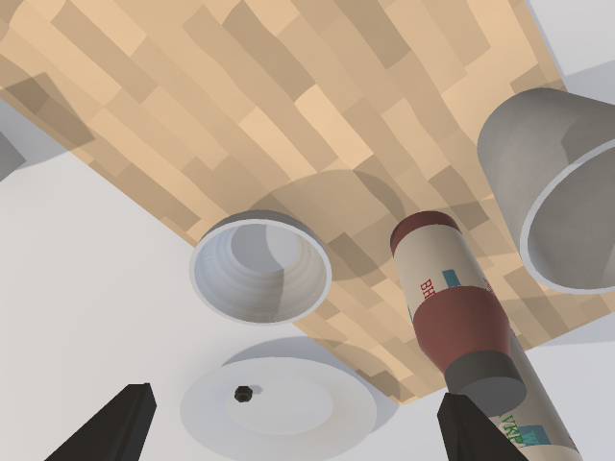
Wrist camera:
Operator: The nut at pixel (243, 394) — depth? Answer in a sentence.
Robot: In camera coordinates, the nut at pixel (243, 394) has a depth of 34.0 centimetres.
Operator: Range to the cup at pixel (534, 164)? Answer in a sentence.
Robot: The cup at pixel (534, 164) has a depth from the camera of 16.0 centimetres.
Operator: What depth does the camera see the bowl at pixel (260, 269) at? Answer in a sentence.
Robot: The bowl at pixel (260, 269) has a depth from the camera of 27.1 centimetres.
Operator: What's the distance from my viewpoint to the bottle at pixel (455, 312)? Answer in a sentence.
Robot: From the viewpoint of this photo, the bottle at pixel (455, 312) is 18.6 centimetres away.
Operator: What is the distance between the camera and the plate at pixel (279, 410)? Answer in a sentence.
Robot: The camera sees the plate at pixel (279, 410) at a depth of 36.7 centimetres.
Operator: Can you tell how far the spot at (310, 338) is from the camera? Answer in a sentence.
Robot: Seen from the camera, the spot at (310, 338) lies at a depth of 32.0 centimetres.
